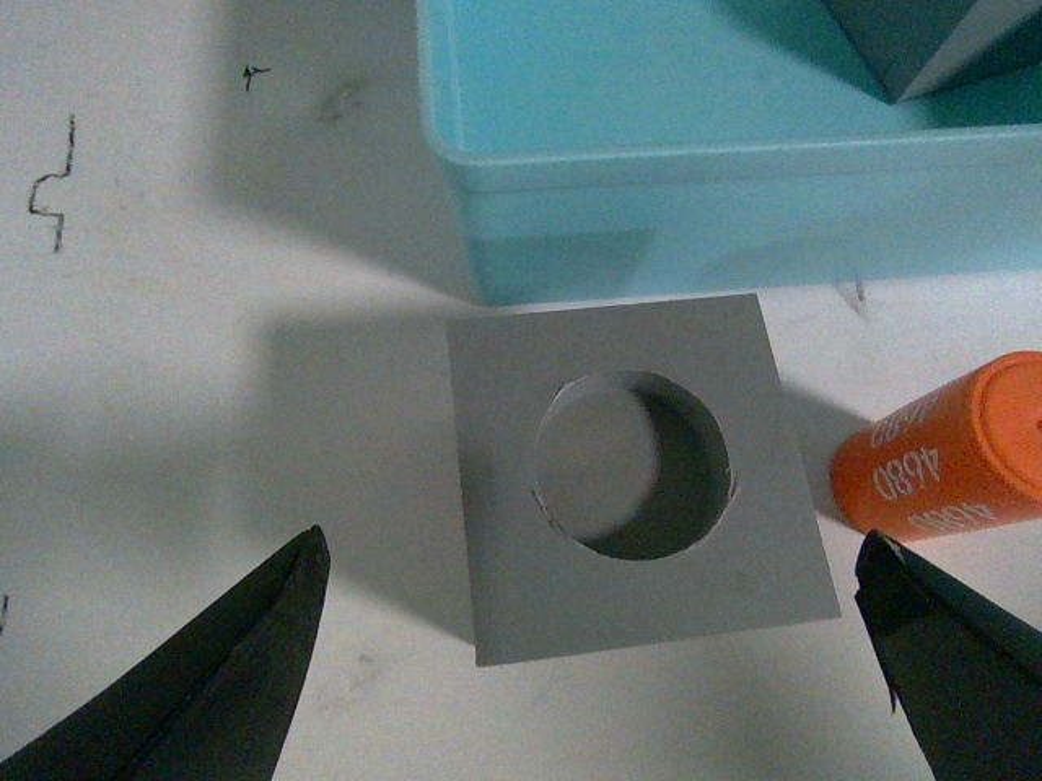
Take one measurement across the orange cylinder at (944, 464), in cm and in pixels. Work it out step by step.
Actual size ≈ 4.4 cm
Edge pixels: (931, 392), (956, 530)
Size in pixels = √((956 − 931)² + (530 − 392)²) = 140 px
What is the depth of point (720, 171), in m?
0.180
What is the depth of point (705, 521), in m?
0.169
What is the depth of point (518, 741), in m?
0.216
